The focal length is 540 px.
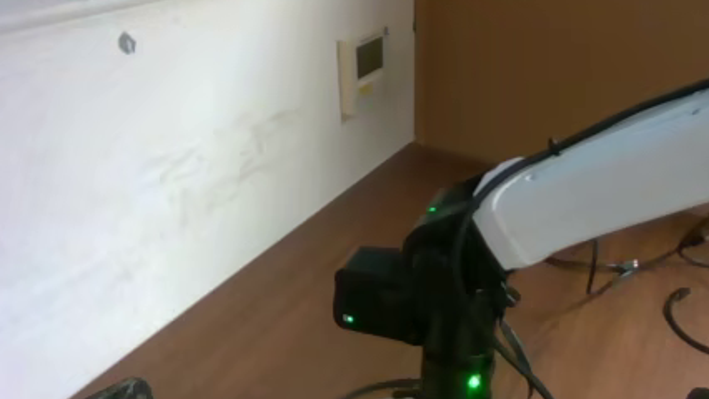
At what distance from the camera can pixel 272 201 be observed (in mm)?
808

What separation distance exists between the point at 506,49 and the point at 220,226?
0.575 metres

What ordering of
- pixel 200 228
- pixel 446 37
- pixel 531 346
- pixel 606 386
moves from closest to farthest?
pixel 606 386
pixel 531 346
pixel 200 228
pixel 446 37

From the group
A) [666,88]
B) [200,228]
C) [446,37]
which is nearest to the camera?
[200,228]

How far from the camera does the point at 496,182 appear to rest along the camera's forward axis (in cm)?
33.9

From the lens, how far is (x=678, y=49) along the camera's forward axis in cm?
77.6

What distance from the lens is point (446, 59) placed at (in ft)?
3.344

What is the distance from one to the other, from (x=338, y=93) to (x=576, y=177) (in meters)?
0.614

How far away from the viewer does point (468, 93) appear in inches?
40.21

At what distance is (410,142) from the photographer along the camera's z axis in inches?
44.48

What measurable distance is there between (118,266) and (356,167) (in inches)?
18.01

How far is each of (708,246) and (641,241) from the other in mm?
104

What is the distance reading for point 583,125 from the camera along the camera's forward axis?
2.986 feet

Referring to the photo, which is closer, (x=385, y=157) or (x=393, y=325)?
(x=393, y=325)

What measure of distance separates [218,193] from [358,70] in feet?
1.052

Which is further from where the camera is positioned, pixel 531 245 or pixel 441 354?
pixel 441 354

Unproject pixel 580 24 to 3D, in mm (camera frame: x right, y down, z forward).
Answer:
(367, -287, 848)

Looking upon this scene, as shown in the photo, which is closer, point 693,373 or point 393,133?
point 693,373

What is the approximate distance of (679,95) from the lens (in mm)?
278

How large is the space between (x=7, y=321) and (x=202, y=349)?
0.196 meters

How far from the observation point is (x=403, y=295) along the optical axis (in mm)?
391

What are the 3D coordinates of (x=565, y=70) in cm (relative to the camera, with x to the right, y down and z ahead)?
(36.0, -22.1, 89.4)

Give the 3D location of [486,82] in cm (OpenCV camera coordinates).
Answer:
(24.7, -21.8, 99.0)
